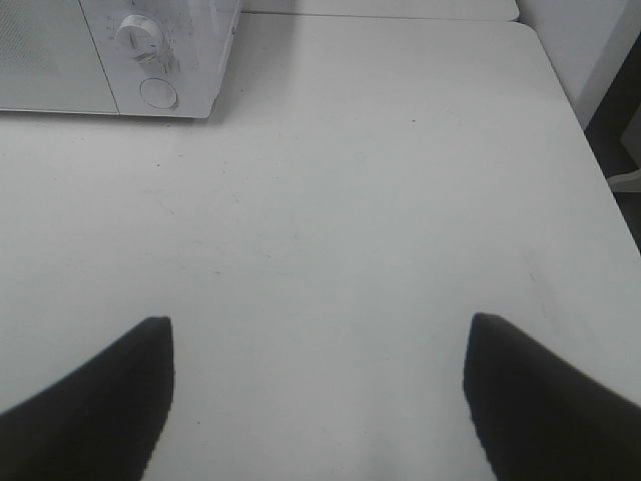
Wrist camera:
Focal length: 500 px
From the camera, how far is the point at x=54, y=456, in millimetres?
67 mm.
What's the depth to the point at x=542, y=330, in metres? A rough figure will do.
0.39 m.
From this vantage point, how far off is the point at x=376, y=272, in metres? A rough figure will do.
0.42 m.
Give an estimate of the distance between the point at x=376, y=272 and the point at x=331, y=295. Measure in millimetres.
45 mm.
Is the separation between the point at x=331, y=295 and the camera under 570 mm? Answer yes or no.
Yes.
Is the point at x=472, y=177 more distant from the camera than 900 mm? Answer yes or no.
No.
